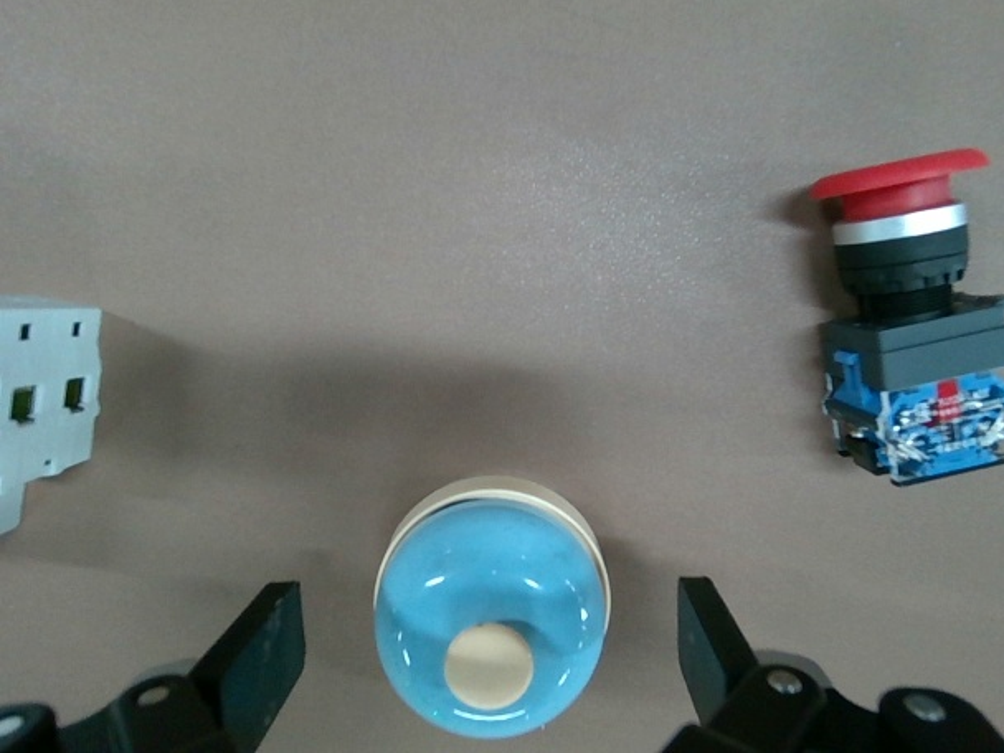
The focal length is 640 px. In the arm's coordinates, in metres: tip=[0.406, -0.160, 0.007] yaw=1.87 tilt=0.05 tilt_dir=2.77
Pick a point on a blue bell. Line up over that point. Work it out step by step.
Blue bell: pixel (492, 629)
Spot straight below the gripper: (490, 591)
Error right in the image ≈ 0.001 m
Error up in the image ≈ 0.001 m
Image right, in the arm's axes = (cos(yaw), sin(yaw)) = (cos(1.87), sin(1.87)) = (-0.295, 0.956)
Image up, in the arm's axes = (-sin(yaw), cos(yaw)) = (-0.956, -0.295)
Move = error right · image right + error up · image up = 0.001 · (-0.295, 0.956) + 0.001 · (-0.956, -0.295) = (-0.001, 0.001) m
Target = tip + move = (0.406, -0.160) + (-0.001, 0.001) = (0.405, -0.159) m
Distance to move = √((-0.001)² + 0.001²) = 0.001 m
Lined up before moving (within 0.02 m)? 0.001 < 0.02, so yes
